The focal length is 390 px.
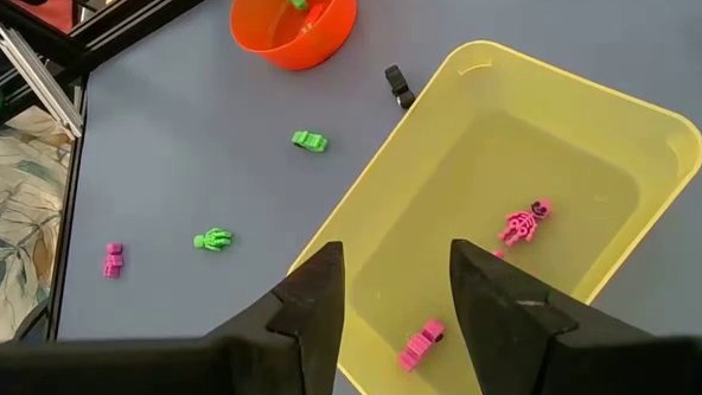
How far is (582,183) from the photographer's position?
0.730 feet

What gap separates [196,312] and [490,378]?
12.06 inches

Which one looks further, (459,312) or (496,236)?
(496,236)

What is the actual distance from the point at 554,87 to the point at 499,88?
0.04 m

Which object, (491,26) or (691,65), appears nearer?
(691,65)

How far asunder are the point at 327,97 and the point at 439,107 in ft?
0.43

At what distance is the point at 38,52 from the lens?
0.50m

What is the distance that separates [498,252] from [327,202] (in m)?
0.13

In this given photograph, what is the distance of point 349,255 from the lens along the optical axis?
0.25 m

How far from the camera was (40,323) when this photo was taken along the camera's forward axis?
0.42 m

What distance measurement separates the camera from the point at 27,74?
18.79 inches

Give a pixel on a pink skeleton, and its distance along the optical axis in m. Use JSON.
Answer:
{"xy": [524, 221], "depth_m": 0.222}

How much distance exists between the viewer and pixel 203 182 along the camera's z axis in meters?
0.38

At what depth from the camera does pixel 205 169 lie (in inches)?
14.94

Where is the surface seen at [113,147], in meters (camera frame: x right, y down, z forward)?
(-0.285, -0.060, 0.468)

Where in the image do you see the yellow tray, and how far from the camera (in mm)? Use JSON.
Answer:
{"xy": [658, 133], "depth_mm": 170}

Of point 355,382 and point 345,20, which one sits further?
point 345,20

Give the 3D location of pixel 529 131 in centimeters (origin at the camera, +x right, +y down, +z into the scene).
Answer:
(11.5, -4.3, 24.5)

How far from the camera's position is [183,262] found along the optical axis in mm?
357
